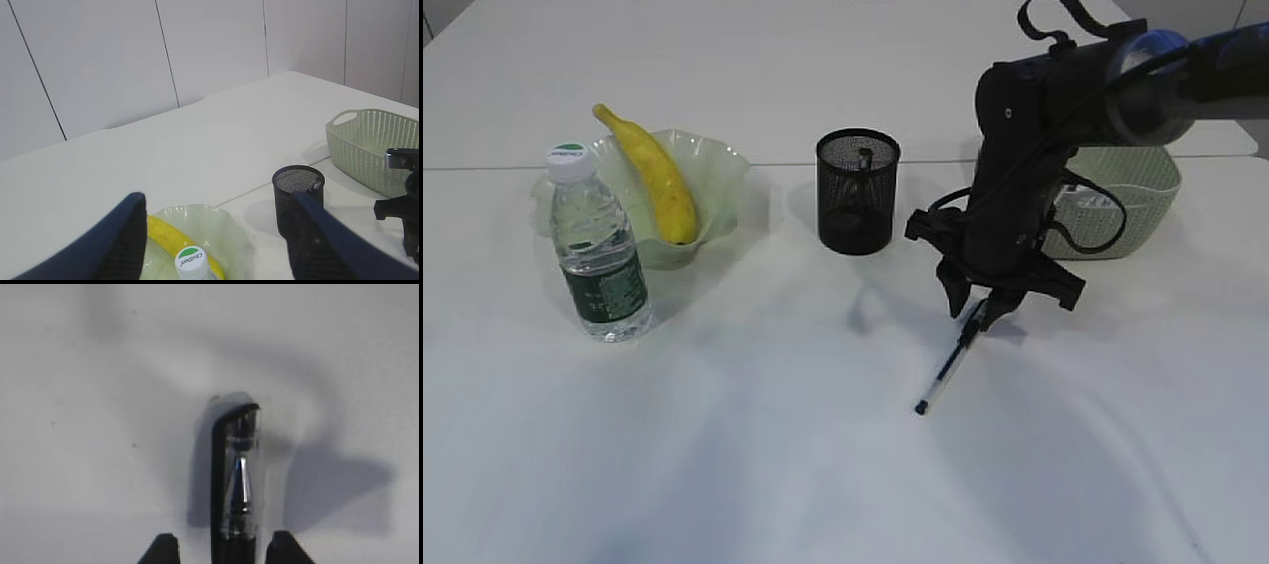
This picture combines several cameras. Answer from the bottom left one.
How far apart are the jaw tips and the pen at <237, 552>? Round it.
Something like 0.01 m.
